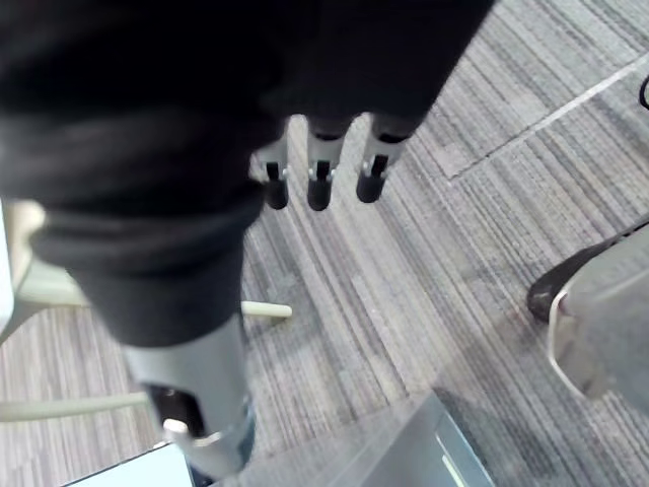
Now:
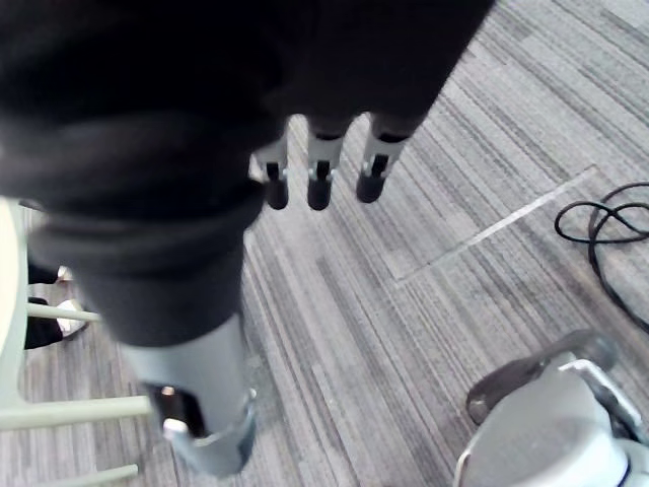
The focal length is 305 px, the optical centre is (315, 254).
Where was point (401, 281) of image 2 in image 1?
[454, 178]
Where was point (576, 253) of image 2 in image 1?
out of view
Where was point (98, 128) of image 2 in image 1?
on the gripper
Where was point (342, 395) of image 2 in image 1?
[385, 303]
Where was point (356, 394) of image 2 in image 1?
[401, 300]
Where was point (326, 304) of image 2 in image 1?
[365, 213]
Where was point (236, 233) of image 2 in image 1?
on the gripper
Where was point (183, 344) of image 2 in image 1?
on the gripper
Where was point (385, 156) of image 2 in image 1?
on the gripper
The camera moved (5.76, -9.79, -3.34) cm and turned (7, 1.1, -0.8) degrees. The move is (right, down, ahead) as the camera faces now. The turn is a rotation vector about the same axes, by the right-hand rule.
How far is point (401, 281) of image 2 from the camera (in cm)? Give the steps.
In image 1: (454, 178)
Lens distortion: small
Corrected for the turn = (454, 178) rotated by (-7, -1.1, 0.8) degrees = (445, 219)
Parallax in y = 219 − 281 = -62 px
Pixels from centre = 219 − 254 = -35 px
Depth = (focal length × move down − pixels from centre × move ahead) ÷ parallax = (305 × (-9.79) − (-35) × (-3.34)) ÷ (-62) = (-2985.95 − 116.9) ÷ (-62) = -3102.85 ÷ (-62) = 50.0 cm
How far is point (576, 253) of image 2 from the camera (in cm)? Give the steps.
In image 1: out of view, so can't triangulate
Estimated depth ≈ 40.2 cm
